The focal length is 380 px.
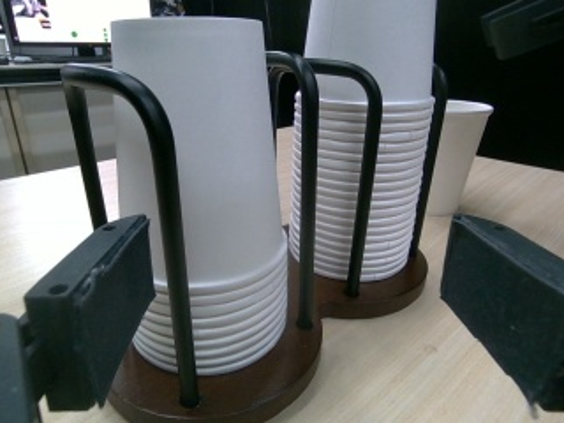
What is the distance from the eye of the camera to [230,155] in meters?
0.132

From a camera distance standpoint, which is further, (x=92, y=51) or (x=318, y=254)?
(x=92, y=51)

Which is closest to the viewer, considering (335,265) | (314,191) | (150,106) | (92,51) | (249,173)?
(150,106)

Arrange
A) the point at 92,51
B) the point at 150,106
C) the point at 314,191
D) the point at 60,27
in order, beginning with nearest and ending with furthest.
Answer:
the point at 150,106, the point at 314,191, the point at 60,27, the point at 92,51

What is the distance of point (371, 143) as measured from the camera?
0.574ft

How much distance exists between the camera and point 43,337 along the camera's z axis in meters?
0.061

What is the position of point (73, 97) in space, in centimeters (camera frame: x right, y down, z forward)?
(-7.6, -4.1, 13.4)

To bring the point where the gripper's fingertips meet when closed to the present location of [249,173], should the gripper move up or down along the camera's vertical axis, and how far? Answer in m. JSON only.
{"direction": "up", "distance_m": 0.022}

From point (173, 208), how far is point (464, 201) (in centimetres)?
32.9

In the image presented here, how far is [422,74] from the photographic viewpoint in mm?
190

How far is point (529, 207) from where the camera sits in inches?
14.15

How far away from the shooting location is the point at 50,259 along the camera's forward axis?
0.849 ft

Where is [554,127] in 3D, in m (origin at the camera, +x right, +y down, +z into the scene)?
(0.427, -0.132, 0.623)

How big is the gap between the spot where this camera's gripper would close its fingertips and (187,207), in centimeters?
4.1

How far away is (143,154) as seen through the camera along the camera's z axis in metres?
0.126

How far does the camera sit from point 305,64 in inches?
5.78

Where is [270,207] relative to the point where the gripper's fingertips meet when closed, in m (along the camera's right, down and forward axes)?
(-0.008, -0.009, 0.038)

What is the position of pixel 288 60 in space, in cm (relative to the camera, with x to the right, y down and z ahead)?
(0.2, -6.0, 15.1)

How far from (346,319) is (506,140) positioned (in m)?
0.611

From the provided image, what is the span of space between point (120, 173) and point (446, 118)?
24.9 centimetres

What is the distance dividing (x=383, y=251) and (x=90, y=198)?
0.152 meters

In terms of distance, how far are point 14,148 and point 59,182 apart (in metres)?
1.203

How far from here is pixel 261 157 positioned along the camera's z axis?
0.144 meters

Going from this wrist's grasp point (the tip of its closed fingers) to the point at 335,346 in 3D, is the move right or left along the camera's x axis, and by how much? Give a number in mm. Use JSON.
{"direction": "right", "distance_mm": 23}

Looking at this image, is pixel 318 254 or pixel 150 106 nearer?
pixel 150 106

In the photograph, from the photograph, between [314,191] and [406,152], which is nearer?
[314,191]

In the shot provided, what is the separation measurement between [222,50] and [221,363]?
11.9 cm
